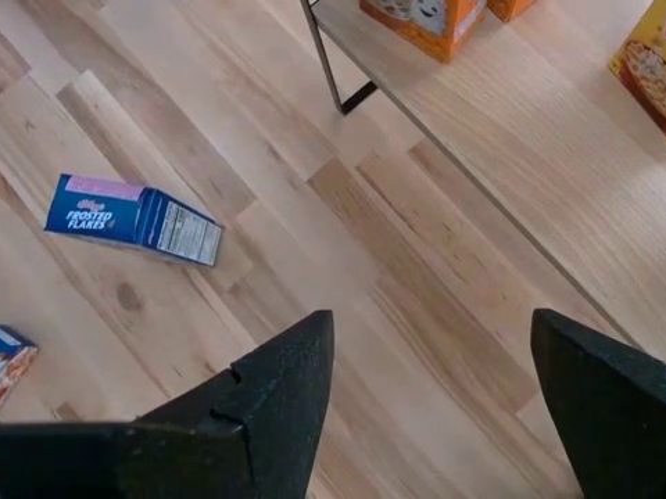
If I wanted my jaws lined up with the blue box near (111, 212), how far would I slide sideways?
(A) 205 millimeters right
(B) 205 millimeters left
B

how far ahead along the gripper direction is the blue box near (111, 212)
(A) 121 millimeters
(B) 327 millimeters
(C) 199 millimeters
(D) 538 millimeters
C

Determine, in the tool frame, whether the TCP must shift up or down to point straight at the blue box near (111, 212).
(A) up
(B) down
B

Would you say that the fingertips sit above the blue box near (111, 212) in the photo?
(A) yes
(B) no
B

